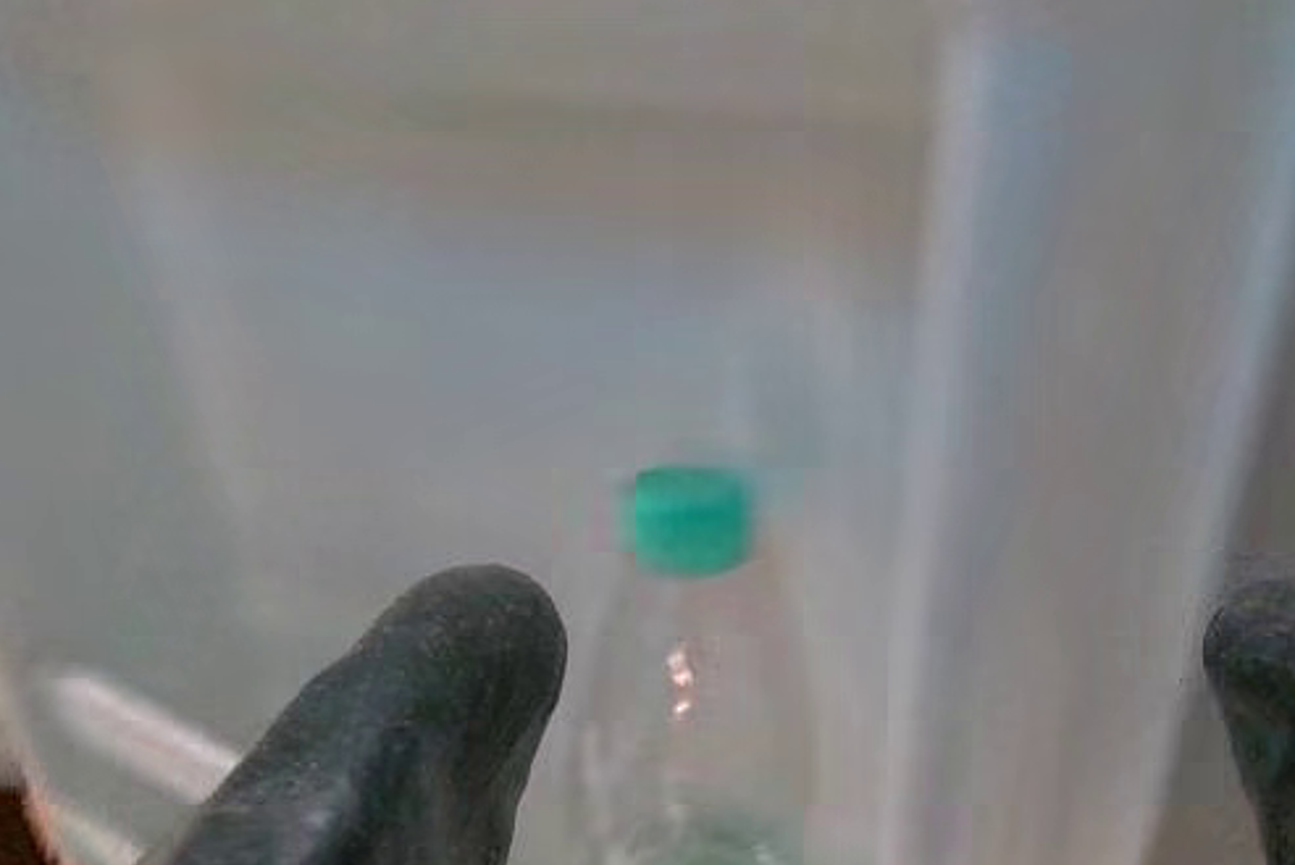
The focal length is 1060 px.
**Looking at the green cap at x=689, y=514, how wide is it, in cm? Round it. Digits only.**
3

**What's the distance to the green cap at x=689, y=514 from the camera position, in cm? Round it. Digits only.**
23

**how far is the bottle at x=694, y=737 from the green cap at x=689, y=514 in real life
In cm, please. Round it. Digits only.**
6

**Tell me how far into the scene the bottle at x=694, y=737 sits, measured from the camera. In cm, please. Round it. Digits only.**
26

